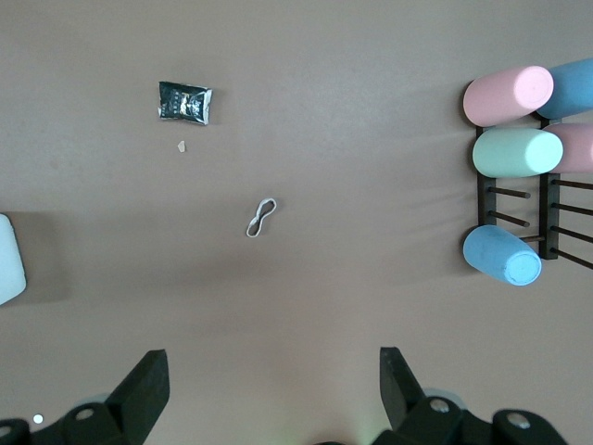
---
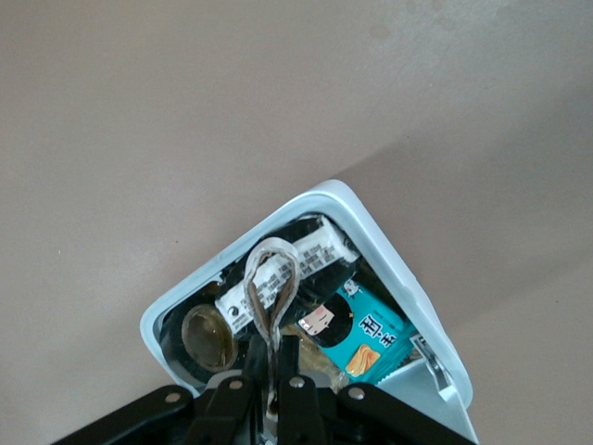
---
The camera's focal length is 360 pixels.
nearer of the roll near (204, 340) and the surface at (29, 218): the roll near (204, 340)
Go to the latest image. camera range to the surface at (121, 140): 12.7 inches
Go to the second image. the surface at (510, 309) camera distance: 11.8 inches
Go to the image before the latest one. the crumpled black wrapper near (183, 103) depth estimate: 21.3 inches
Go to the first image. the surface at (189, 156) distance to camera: 22.9 inches
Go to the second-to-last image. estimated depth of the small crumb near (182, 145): 22.7 inches
